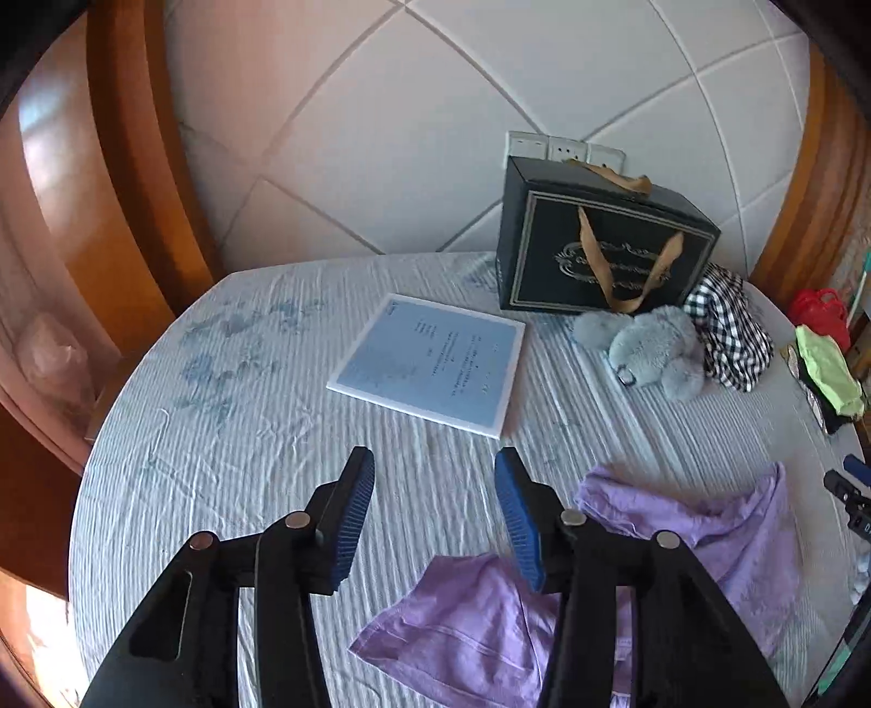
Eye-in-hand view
Checking: how far is the blue-and-white booklet from my camera right now (millimeters)? Just the number. -> 377
Checking: how far is the grey plush toy from my camera right now (millimeters)? Just the number. -> 313
Checking: how far is the dark gift bag from my camera right now (millimeters)? Just the number. -> 309
Checking: how far is the pale ribbed bedspread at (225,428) from my camera right now (millimeters)? Just the number. -> 323
How wide is the blue-and-white booklet from the gripper's point of view (millimeters)? Just the number. -> 188
